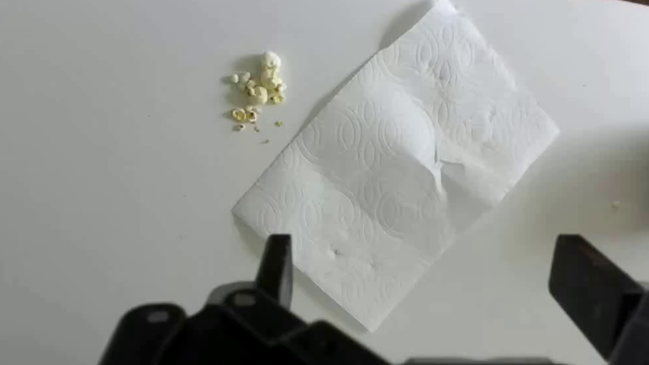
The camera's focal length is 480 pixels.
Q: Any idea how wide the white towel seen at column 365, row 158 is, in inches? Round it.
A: 7 in
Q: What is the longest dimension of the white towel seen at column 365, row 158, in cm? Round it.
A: 27 cm
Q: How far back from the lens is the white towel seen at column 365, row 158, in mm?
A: 448 mm
